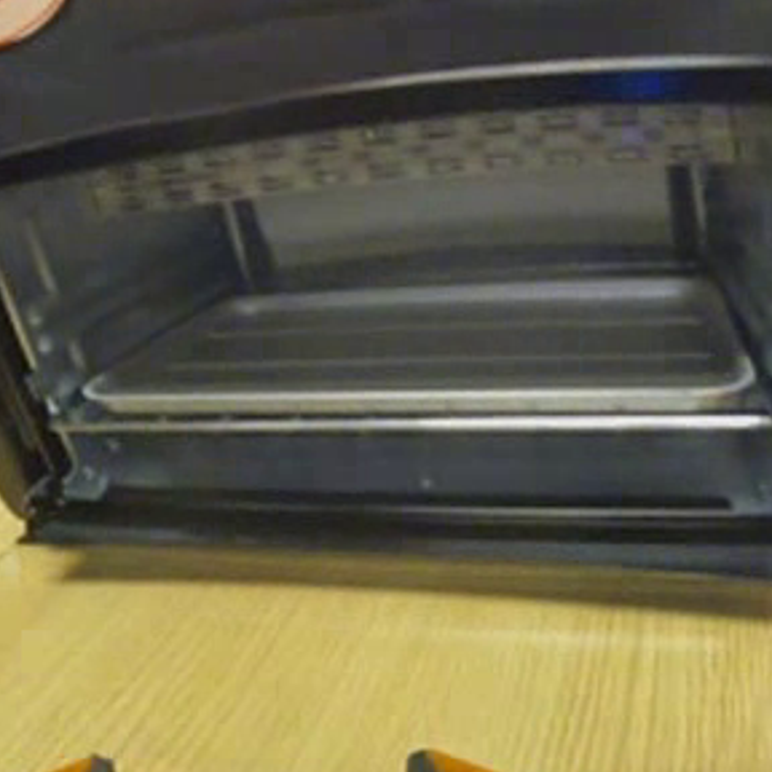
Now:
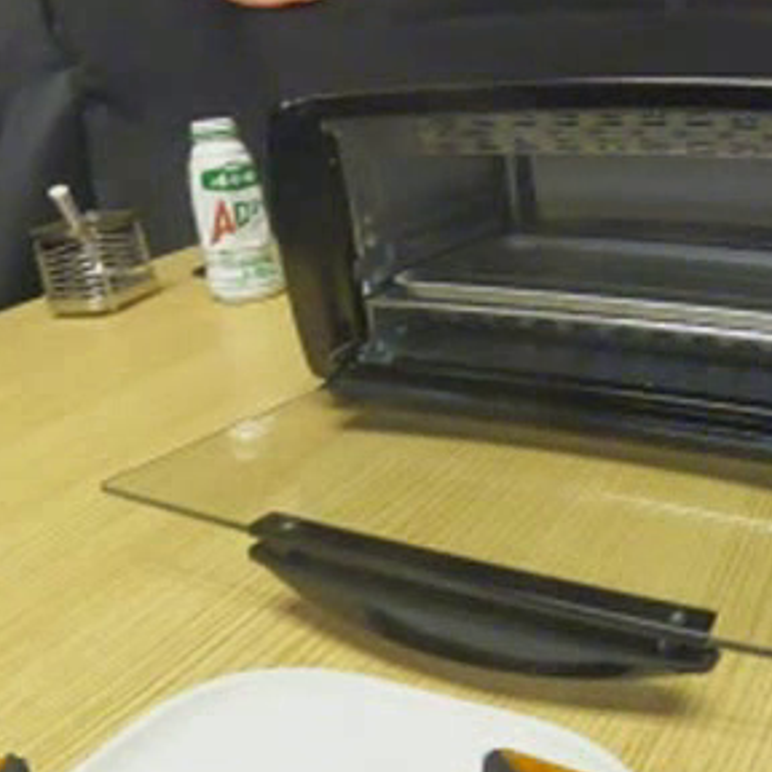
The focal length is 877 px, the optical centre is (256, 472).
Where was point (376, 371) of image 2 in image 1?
[86, 509]
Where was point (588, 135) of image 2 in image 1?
[301, 167]
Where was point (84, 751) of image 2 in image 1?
out of view
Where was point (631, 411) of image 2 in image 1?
[409, 525]
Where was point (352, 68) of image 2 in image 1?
[67, 111]
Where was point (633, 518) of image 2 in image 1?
[434, 670]
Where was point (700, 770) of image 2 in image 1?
out of view
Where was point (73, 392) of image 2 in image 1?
out of view
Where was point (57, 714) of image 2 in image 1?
out of view
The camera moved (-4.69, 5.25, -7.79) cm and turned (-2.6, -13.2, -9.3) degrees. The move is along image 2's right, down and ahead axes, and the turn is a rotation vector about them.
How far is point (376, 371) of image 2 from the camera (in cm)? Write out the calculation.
Same point in image 1: (86, 509)
Lens distortion: too large to triangulate
Depth ≈ 44.0 cm
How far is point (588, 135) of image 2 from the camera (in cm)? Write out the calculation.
Same point in image 1: (301, 167)
Lens distortion: too large to triangulate
Depth ≈ 31.3 cm
